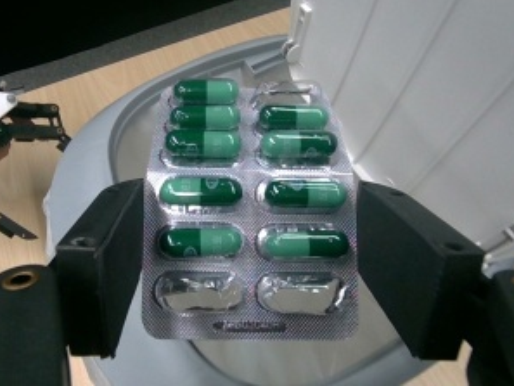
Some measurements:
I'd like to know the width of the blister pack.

About 0.049 m.

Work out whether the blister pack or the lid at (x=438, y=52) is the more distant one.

The lid.

